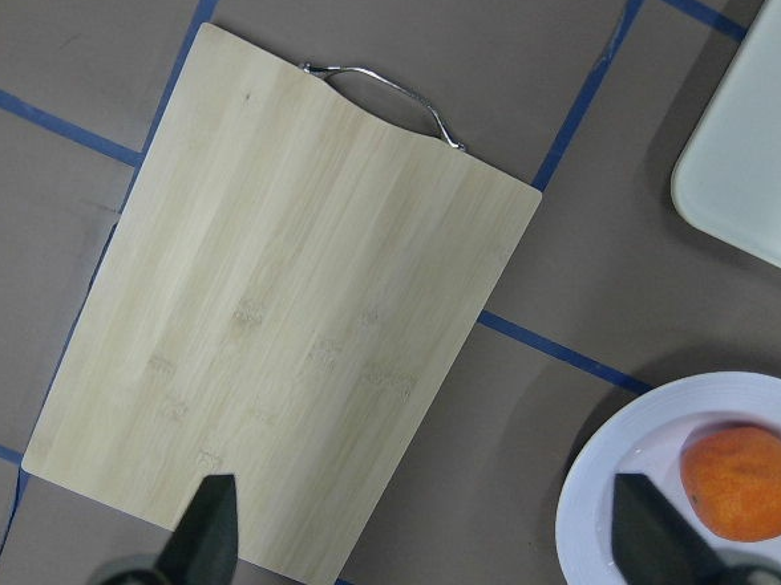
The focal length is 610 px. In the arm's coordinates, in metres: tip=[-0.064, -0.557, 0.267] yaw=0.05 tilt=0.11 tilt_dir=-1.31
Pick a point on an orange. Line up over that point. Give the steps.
Orange: pixel (737, 468)
Going straight down, the gripper lands at: (381, 274)
Offset right in the picture ≈ 0.232 m
Offset up in the picture ≈ -0.125 m
Picture right, in the arm's axes = (cos(yaw), sin(yaw)) = (cos(0.05), sin(0.05)) = (0.999, 0.050)
Picture up, in the arm's axes = (-sin(yaw), cos(yaw)) = (-0.050, 0.999)
Move = offset right × picture right + offset up × picture up = 0.232 × (0.999, 0.050) + (-0.125) × (-0.050, 0.999) = (0.238, -0.113) m
Goal = tip + move = (-0.064, -0.557) + (0.238, -0.113) = (0.174, -0.670) m
Length of the move = √(0.238² + (-0.113)²) = 0.263 m
Already lined up (within 0.02 m)? 0.263 ≥ 0.02, so no
